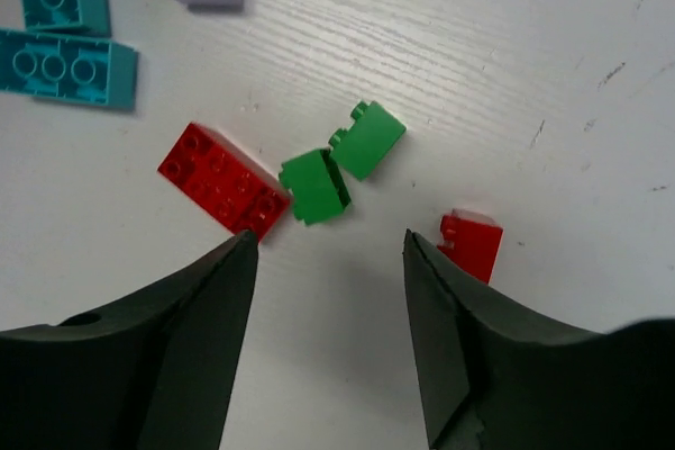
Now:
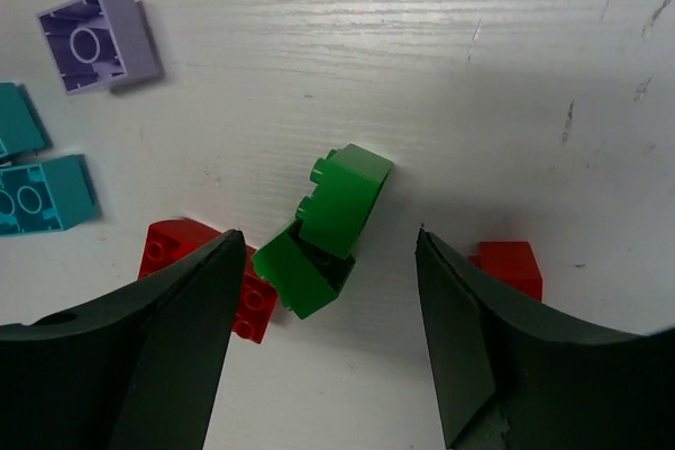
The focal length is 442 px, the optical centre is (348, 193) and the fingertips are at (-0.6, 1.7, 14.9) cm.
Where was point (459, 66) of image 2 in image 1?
[475, 72]
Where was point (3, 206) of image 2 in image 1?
[53, 70]
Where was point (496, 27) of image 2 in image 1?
[507, 52]
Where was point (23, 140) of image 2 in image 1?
[95, 19]
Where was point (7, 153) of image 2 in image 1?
[81, 24]
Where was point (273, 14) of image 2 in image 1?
out of view
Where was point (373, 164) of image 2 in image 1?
[390, 124]
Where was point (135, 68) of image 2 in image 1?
out of view
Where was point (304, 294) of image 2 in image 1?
[316, 206]
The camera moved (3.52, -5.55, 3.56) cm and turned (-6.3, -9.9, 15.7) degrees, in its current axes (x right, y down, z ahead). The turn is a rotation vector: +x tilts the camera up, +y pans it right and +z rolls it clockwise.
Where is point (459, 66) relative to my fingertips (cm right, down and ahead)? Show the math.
Same point in image 1: (475, 72)
Lens distortion: small
Corrected for the turn = (475, 72) rotated by (6.3, 9.9, -15.7) degrees = (520, -36)
Parallax in y = -36 - 66 = -102 px
Pixels from centre = -36 - 193 = -229 px
Depth = (focal length * move down - pixels from centre * move ahead) / parallax = (442 * (-5.55) - (-229) * 3.56) / (-102) = (-2453.1 - (-815.24)) / (-102) = -1637.86 / (-102) = 16.1 cm
Right of the camera = (x - centre x) * depth / focal length = (459 - 348) * 16.1 / 442 = 4.0 cm
Down from the camera = (y - centre y) * depth / focal length = (66 - 193) * 16.1 / 442 = -4.6 cm
Offset = (right, down, depth) - fingertips = (4.0, -4.6, 16.1) - (-0.6, 1.7, 14.9) = (4.6, -6.3, 1.2) cm
Between the fingers? no
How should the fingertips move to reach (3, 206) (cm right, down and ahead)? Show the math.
Same point in image 1: (53, 70)
Lens distortion: small
Corrected for the turn = (53, 70) rotated by (6.3, 9.9, -15.7) degrees = (120, 101)
Parallax in x = 120 - 3 = 117 px
Pixels from centre = 120 - 348 = -228 px
Depth = (focal length * move right - pixels from centre * move ahead) / parallax = (442 * 3.52 - (-228) * 3.56) / 117 = (1555.84 - (-811.68)) / 117 = 2367.52 / 117 = 20.2 cm
Right of the camera: about -16.0 cm
Down from the camera: about 0.6 cm
Offset = (right, down, depth) - fingertips = (-16.0, 0.6, 20.2) - (-0.6, 1.7, 14.9) = (-15.4, -1.1, 5.3) cm
Between the fingers? no
